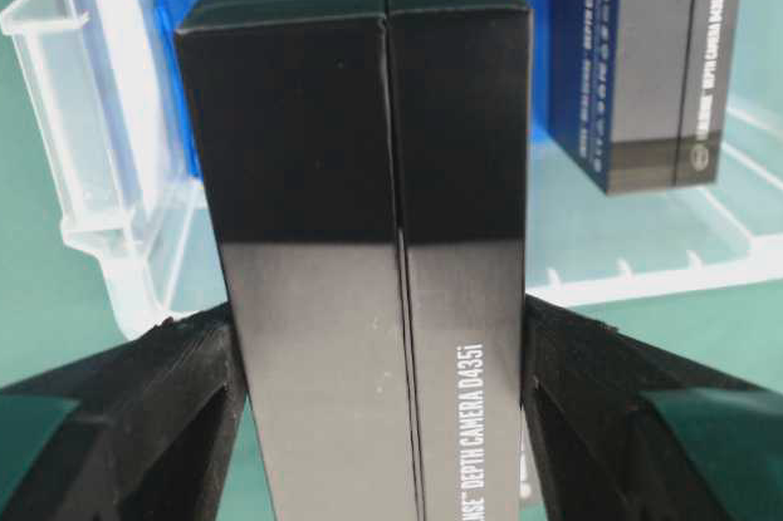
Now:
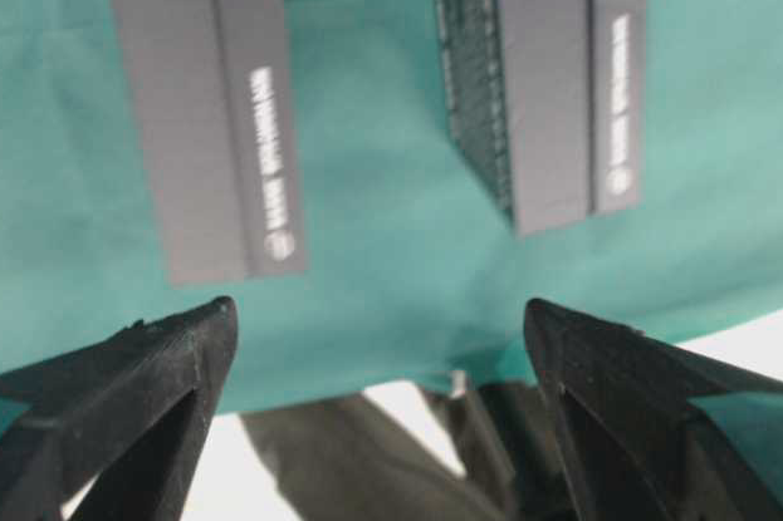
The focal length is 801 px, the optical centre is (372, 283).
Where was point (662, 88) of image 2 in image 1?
hidden
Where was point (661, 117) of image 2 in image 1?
hidden
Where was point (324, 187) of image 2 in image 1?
hidden
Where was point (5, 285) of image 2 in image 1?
hidden
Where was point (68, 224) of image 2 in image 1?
hidden
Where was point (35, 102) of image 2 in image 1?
hidden
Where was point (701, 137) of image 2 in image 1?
hidden
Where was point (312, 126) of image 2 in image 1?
hidden
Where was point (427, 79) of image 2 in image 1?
hidden
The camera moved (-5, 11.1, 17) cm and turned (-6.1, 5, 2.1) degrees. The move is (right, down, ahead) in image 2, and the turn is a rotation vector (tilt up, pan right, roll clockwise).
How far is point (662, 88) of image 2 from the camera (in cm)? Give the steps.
Match in image 1: hidden, so can't triangulate
Depth: about 41.2 cm
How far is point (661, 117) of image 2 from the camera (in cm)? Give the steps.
Match in image 1: hidden, so can't triangulate
Depth: about 42.2 cm
